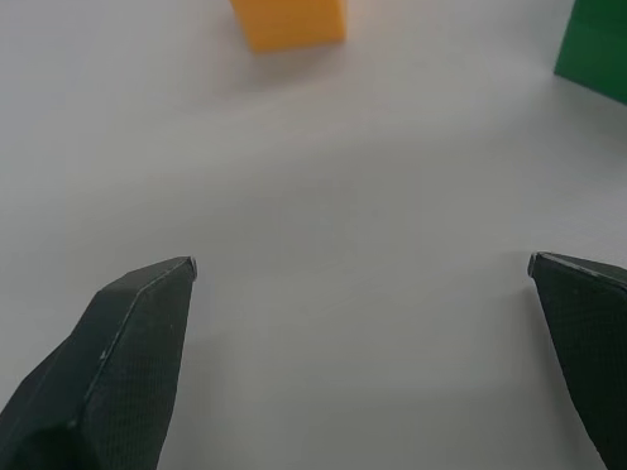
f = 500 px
Is the spot at pixel column 526, row 77 more in the foreground than the spot at pixel column 534, row 346? Write 1 for yes and 0 for no.
Answer:
0
depth from camera for the spot at pixel column 249, row 389
Answer:
Around 9.8 cm.
I'm wondering how far the spot at pixel column 534, row 346 is from the spot at pixel column 526, row 77.
Answer:
Around 6.9 cm.
camera-to-spot at pixel column 266, row 407 minus camera-to-spot at pixel column 143, row 365?
Answer:
Around 2.5 cm.
Distance of the spot at pixel column 529, row 276 from the lens?
Answer:
Around 10.3 cm.
Looking at this photo, what's the depth of the spot at pixel column 317, row 66?
Answer:
Around 14.0 cm.
